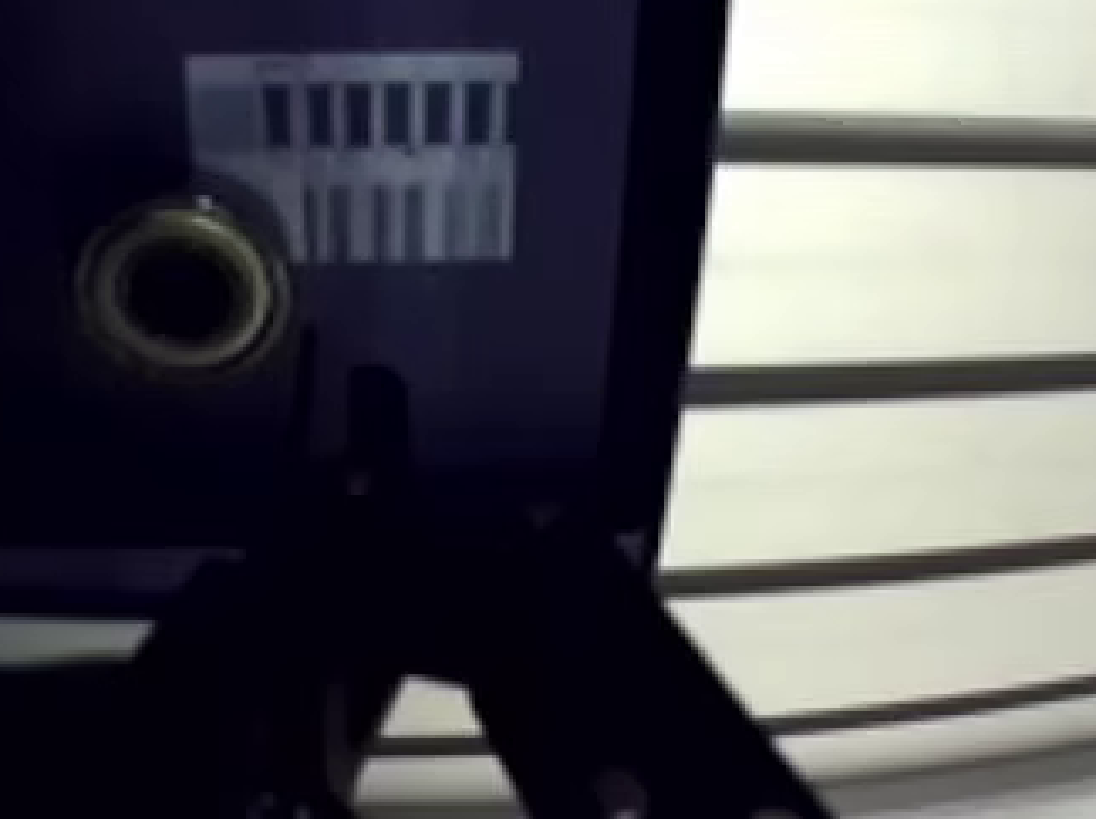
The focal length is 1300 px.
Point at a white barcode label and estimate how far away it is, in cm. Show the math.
Pixel: (362, 136)
Opposite edges: (197, 158), (514, 158)
Span in the image = 514 - 197 = 317 px
True span ≈ 4.9 cm
Depth = focal length * true span / span in the image = 1300 * 4.9 / 317 = 20.1 cm
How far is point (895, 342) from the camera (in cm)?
22.6
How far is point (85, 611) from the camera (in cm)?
22.7
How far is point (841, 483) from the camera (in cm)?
24.3
